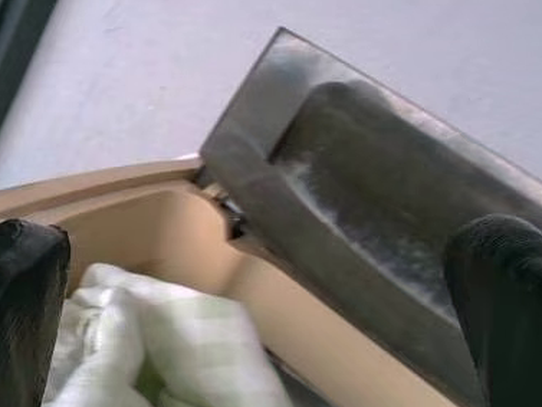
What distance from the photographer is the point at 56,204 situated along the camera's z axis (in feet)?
1.16

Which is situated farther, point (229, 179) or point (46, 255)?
point (229, 179)

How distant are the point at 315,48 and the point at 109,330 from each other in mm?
311

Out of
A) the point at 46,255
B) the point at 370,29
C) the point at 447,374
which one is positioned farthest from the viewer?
the point at 370,29

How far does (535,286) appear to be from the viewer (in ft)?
0.26

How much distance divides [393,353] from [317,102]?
0.687ft

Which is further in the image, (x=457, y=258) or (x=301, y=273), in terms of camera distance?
(x=301, y=273)

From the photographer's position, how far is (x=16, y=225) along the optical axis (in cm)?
9.2

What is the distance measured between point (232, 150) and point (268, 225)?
0.234ft

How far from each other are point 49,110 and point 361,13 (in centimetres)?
40.7

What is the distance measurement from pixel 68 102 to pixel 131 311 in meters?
0.55

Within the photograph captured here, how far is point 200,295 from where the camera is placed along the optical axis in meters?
0.27

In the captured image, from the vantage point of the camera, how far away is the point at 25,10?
70.8cm

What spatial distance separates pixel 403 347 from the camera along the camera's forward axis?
47.1 cm

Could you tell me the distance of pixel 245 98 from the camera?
0.49 m

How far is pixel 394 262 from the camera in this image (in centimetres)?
47.1

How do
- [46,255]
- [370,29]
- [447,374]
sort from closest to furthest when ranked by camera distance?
1. [46,255]
2. [447,374]
3. [370,29]

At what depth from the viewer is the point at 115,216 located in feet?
1.33

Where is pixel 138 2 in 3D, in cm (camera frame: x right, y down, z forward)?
(-15.7, -23.9, 68.0)

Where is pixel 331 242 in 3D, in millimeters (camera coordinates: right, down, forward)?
(49, 32, 485)

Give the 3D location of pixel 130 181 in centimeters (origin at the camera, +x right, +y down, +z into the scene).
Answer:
(-10.4, -1.6, 42.0)

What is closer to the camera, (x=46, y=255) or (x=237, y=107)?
(x=46, y=255)
